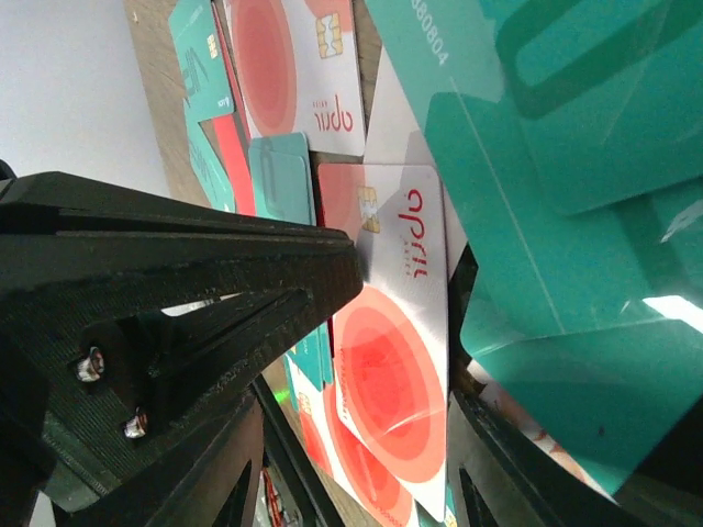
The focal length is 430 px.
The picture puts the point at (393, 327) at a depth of 0.111 m.
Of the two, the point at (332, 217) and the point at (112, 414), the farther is the point at (332, 217).
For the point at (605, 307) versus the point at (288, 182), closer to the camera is the point at (605, 307).
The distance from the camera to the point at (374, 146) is 0.097 m.
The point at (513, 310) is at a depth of 0.073 m.
